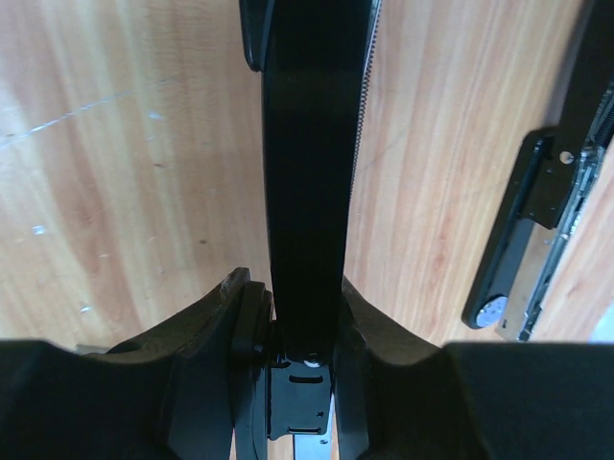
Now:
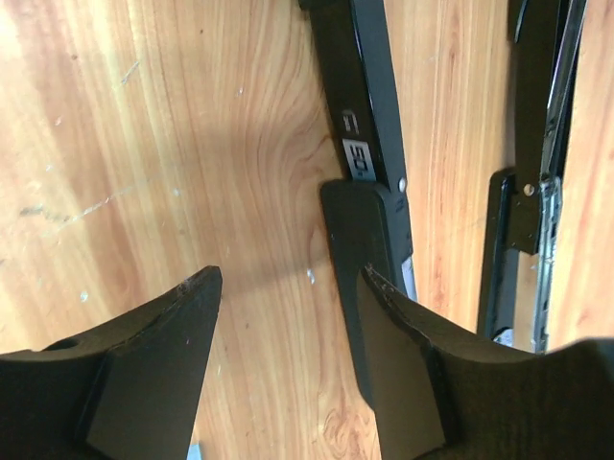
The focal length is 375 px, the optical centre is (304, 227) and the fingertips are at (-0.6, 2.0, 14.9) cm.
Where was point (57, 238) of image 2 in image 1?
[1, 160]
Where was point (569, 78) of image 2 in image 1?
out of view
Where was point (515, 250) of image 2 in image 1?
[531, 221]
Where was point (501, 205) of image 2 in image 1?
[528, 169]
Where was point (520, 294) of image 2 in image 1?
[524, 265]
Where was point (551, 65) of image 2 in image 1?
out of view
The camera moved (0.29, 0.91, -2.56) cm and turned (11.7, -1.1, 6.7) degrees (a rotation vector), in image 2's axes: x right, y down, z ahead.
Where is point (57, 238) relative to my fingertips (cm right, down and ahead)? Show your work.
In image 1: (1, 160)
Lens distortion: small
Without the rotation = (1, 160) rotated by (-11.7, 1.1, -6.7) degrees = (13, 272)
Shift in x = 13 − 57 = -44 px
Pixels from centre = 13 − 304 = -291 px
Depth = (focal length × move right − pixels from centre × move ahead) ÷ shift = (375 × 0.29 − (-291) × (-2.56)) ÷ (-44) = (108.75 − 744.96) ÷ (-44) = -636.21 ÷ (-44) = 14.5 cm
Right of the camera ≈ -9.7 cm
Down from the camera ≈ 0.4 cm
From the fingertips = (right, down, depth) − fingertips = (-9.7, 0.4, 14.5) − (-0.6, 2.0, 14.9) = (-9.1, -1.6, -0.4) cm
Between the fingers? no
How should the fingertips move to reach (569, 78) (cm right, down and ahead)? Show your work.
In image 1: out of view, so can't triangulate
Depth by eye ≈ 19.4 cm
Right of the camera ≈ 13.9 cm
Down from the camera ≈ -7.9 cm
From the fingertips = (right, down, depth) − fingertips = (13.9, -7.9, 19.4) − (-0.6, 2.0, 14.9) = (14.5, -9.9, 4.5) cm
Between the fingers? no
